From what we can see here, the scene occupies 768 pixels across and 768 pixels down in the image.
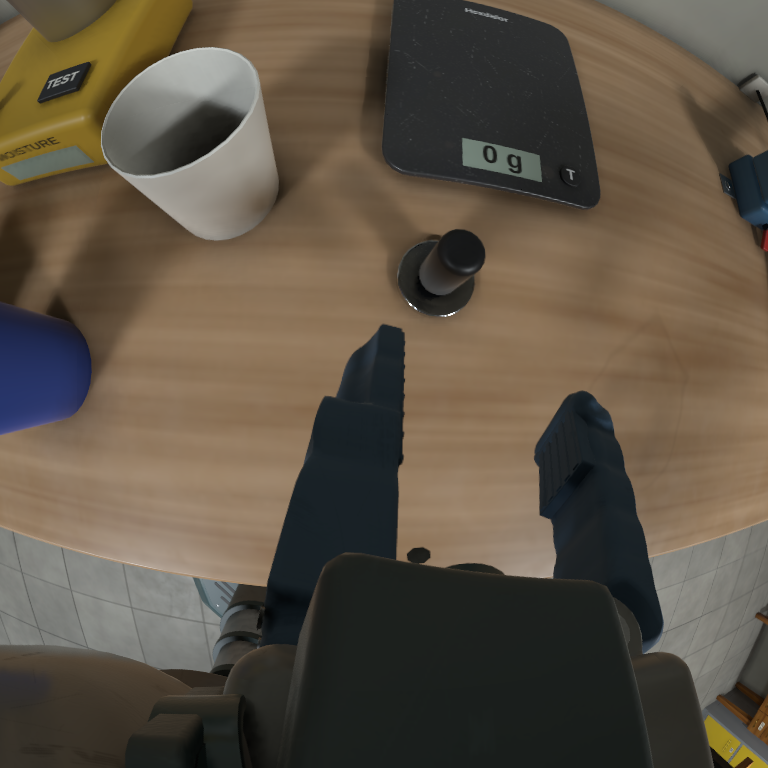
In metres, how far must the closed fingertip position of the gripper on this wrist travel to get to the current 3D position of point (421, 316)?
0.106

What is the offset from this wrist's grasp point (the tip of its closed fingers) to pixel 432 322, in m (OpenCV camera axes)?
(0.027, -0.033, 0.098)

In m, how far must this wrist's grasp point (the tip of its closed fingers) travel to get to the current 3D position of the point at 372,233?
0.131

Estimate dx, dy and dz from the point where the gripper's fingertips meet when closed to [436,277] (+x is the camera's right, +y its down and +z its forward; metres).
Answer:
(0.024, -0.051, 0.056)

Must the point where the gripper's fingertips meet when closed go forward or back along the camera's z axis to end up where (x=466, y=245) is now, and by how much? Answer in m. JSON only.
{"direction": "forward", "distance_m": 0.034}

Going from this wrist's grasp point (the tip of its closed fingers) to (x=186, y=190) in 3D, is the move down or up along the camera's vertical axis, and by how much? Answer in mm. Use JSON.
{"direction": "up", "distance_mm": 84}

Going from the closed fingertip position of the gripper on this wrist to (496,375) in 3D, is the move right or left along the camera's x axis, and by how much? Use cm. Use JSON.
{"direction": "right", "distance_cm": 7.1}

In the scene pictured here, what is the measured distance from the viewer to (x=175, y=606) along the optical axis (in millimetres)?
1087

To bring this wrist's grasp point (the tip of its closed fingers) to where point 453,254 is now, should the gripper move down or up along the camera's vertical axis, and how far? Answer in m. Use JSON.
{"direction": "up", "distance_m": 0.057}

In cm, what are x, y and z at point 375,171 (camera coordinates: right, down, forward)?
(-0.6, -14.7, 24.3)

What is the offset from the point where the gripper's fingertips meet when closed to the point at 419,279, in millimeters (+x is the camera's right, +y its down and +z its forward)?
(18, -59, 89)

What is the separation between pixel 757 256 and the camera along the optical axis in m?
0.290

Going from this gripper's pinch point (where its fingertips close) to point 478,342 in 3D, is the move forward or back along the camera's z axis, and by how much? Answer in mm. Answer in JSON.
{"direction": "forward", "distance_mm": 102}

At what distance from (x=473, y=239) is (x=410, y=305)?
0.067 metres

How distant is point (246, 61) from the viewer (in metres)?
0.136

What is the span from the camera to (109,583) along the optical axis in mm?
1057

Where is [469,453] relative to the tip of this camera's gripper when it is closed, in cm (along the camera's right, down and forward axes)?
(5.3, 5.3, 10.3)

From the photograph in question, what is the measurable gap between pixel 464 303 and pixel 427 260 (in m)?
0.046

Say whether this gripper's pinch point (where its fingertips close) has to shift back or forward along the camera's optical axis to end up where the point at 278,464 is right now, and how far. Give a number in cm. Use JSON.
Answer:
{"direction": "forward", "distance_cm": 9.0}

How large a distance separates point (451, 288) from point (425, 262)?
0.069ft
